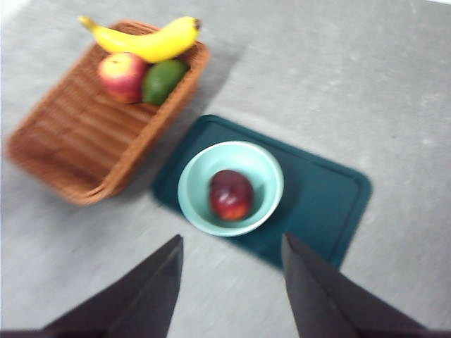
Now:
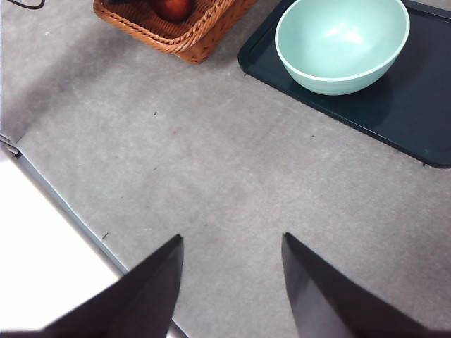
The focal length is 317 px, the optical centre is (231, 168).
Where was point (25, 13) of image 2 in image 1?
out of view
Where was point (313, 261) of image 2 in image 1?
on the gripper
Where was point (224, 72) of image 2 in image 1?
[139, 204]
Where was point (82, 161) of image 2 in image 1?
[1, 309]
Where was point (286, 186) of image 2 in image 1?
[200, 319]
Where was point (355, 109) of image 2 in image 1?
[249, 239]
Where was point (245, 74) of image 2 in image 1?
[157, 207]
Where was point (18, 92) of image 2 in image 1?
out of view
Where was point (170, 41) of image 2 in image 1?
[82, 196]
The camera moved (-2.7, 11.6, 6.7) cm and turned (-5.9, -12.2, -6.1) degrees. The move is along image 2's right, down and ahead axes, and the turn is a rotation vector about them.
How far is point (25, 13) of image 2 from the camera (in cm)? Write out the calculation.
Same point in image 1: out of view, so can't triangulate
Estimated depth: about 58.2 cm
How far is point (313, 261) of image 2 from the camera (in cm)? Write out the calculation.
Same point in image 1: it moves with the camera, so can't triangulate
Estimated depth: about 9.7 cm
